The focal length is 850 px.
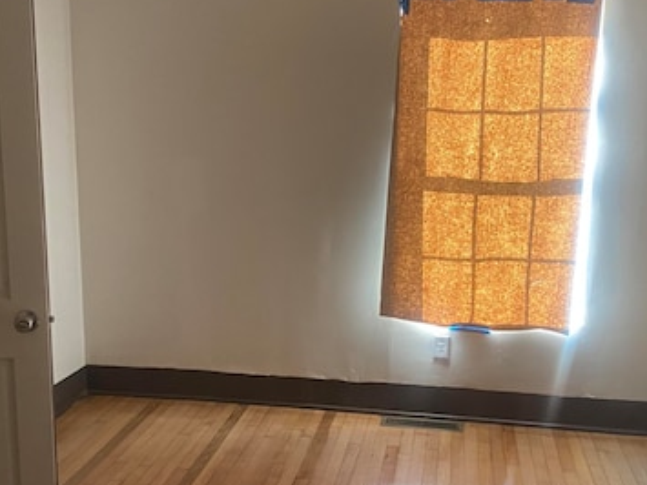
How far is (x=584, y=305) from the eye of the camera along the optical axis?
410 centimetres

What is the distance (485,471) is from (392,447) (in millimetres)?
462

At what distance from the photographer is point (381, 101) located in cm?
413

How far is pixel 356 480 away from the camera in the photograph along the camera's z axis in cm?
359

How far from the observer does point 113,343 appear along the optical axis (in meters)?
4.59

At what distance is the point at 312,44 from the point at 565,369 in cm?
199

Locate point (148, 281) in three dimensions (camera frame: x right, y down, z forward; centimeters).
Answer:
(-93, 21, 449)

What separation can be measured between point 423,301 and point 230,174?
1.16 meters

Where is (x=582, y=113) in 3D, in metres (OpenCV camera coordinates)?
(1.16, -0.58, 3.90)

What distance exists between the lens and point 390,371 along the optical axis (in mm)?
4348

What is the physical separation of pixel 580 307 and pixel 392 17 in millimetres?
1636

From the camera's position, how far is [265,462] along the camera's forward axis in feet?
12.3

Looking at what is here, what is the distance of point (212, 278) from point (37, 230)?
2002 millimetres

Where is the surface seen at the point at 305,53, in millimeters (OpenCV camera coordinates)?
(-90, -913, 4165)

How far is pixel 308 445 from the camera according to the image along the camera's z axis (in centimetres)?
396

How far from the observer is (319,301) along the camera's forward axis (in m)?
4.35

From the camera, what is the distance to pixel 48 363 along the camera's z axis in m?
2.52

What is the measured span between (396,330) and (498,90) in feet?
4.17
